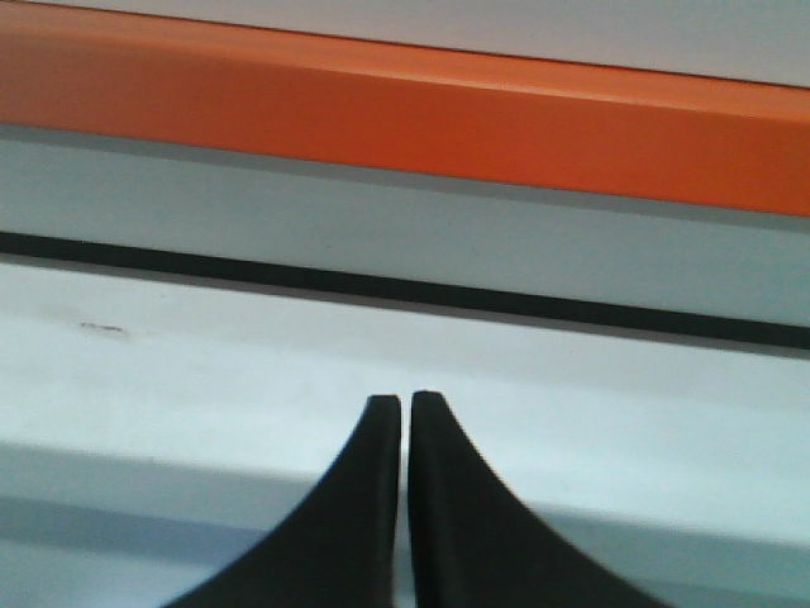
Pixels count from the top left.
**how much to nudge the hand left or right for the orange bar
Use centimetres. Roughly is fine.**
left by 4

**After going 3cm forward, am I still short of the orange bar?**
Yes.

